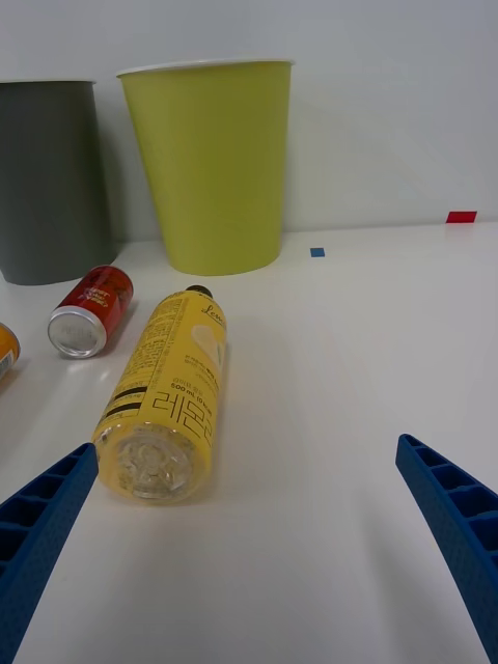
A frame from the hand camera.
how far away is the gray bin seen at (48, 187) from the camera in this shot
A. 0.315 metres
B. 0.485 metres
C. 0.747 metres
B
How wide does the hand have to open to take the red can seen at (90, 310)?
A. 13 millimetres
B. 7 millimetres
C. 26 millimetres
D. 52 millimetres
D
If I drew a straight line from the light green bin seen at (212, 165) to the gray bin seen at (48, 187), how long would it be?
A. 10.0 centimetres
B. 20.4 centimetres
B
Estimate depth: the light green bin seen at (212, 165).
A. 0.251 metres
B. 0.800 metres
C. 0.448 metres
C
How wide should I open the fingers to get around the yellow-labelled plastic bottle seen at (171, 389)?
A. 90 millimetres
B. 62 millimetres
B
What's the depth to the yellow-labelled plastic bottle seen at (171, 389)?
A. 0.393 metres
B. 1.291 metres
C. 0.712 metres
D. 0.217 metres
D
